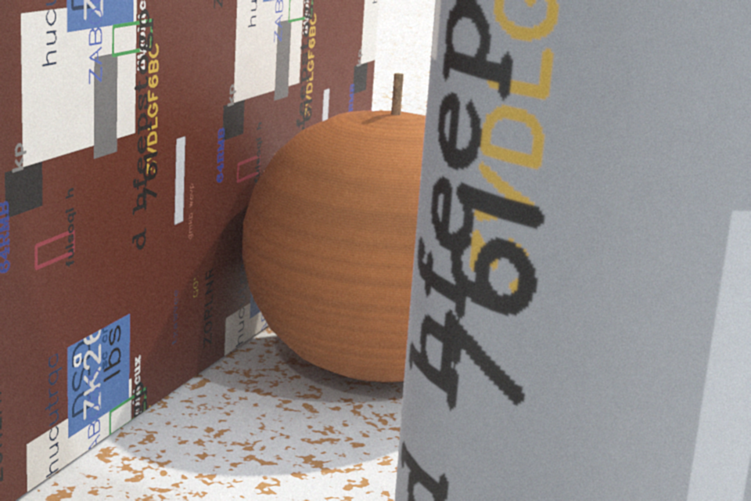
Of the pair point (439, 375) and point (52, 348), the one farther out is point (52, 348).
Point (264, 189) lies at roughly 302 millimetres from the camera.
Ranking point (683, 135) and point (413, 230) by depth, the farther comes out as point (413, 230).
